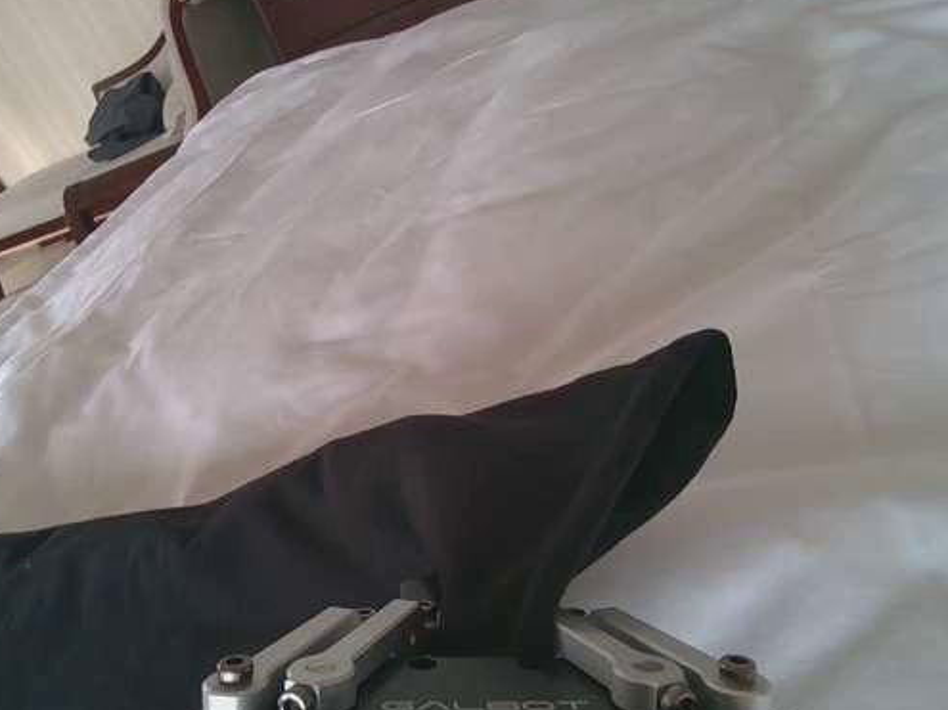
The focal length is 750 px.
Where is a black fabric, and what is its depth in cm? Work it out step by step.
Position in the image: (127, 119)
Endpoints: (87, 136), (163, 98)
Size in pixels = sqrt((163 - 87)^2 + (136 - 98)^2) = 85 px
Actual size ≈ 38.4 cm
Distance from the camera = focal length * actual size / size in pixels = 750 * 38.4 / 85 = 338.8 cm
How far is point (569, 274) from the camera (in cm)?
46.8
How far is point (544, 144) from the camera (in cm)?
61.9
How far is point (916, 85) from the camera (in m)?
0.472
